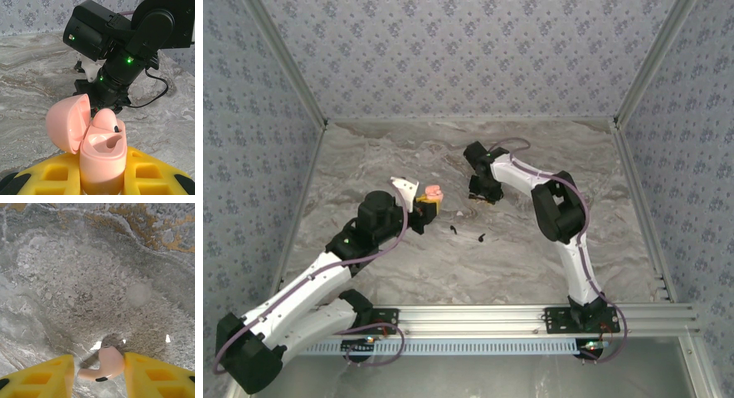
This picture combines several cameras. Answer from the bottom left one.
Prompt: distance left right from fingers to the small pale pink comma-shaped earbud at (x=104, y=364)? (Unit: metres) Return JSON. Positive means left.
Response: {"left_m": -0.003}

